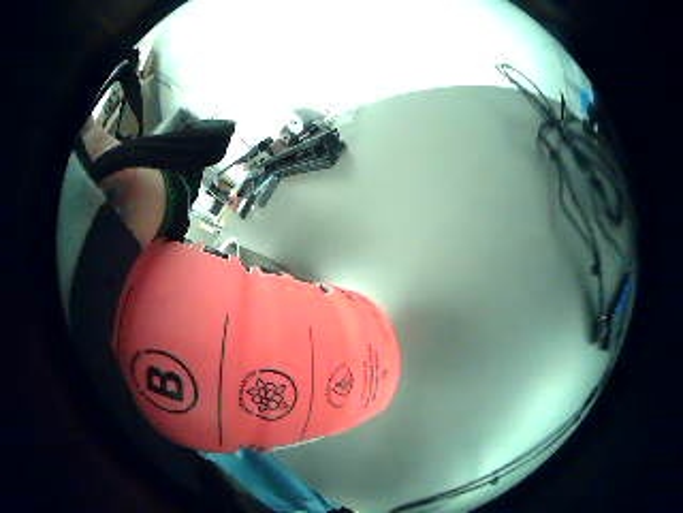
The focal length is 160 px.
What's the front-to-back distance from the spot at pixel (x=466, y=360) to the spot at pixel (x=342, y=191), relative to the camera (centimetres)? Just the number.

13.7

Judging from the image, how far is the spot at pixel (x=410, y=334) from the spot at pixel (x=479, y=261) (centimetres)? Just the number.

7.6

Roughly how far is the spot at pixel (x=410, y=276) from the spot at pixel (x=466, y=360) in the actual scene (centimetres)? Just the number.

7.8

